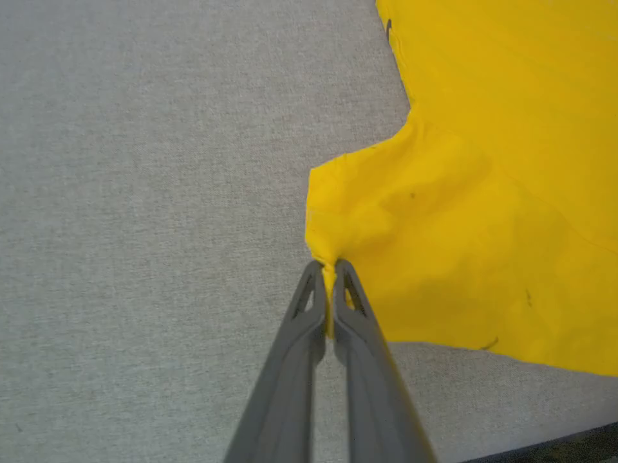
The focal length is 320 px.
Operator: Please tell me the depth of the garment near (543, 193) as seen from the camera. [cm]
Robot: 16.6 cm
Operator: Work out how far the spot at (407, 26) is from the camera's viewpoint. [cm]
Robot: 20.5 cm
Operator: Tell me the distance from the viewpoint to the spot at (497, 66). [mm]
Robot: 189 mm
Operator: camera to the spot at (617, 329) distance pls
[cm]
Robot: 14.1 cm
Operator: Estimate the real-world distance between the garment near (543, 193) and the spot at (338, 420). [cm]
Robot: 16.4 cm
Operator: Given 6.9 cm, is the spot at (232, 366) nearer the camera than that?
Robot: nope
